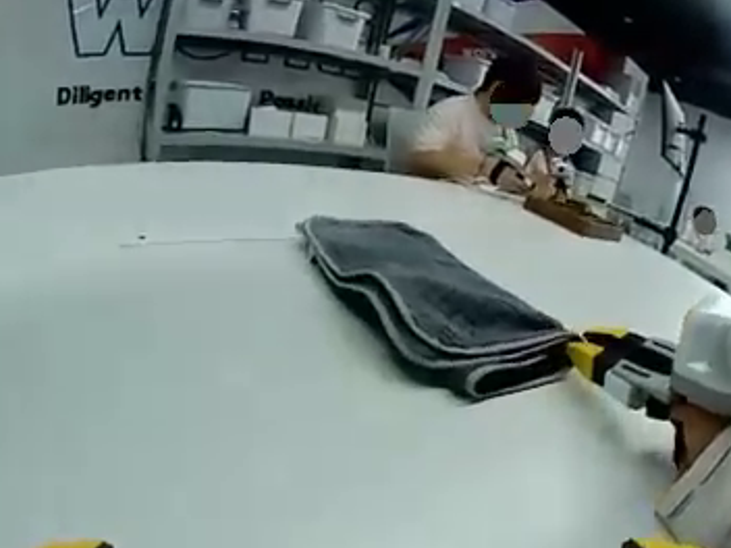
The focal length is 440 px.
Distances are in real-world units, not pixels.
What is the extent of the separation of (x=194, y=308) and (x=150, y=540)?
0.23m

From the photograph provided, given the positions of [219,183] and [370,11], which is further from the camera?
[370,11]

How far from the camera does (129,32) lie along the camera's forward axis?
6.829 feet

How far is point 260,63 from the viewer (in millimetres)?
2652

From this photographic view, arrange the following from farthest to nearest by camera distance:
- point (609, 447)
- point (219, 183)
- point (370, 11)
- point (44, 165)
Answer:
point (370, 11) → point (44, 165) → point (219, 183) → point (609, 447)

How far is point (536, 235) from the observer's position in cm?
101.9

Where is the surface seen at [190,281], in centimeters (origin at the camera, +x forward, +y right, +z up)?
(41.8, -17.5, -0.3)

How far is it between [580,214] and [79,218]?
4.648 ft

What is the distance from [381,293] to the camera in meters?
0.39

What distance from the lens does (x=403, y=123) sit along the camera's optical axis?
1807 millimetres

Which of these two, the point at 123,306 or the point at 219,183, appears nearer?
the point at 123,306

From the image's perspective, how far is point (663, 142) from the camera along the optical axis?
1.63m

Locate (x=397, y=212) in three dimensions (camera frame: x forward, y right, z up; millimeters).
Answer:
(871, 63, 123)

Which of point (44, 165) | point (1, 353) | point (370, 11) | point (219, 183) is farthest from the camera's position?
point (370, 11)

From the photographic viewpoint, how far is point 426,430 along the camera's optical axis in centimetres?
28.1

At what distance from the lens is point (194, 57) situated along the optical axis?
2.38 meters

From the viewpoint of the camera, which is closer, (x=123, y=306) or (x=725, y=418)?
(x=725, y=418)

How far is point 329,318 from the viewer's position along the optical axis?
15.77 inches

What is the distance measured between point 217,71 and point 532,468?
288.4 centimetres

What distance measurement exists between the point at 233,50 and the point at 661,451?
2949 mm

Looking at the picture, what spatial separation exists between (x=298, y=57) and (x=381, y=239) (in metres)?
2.69

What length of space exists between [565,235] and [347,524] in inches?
45.56

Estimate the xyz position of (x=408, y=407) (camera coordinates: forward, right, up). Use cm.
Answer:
(30.0, 3.0, -9.4)
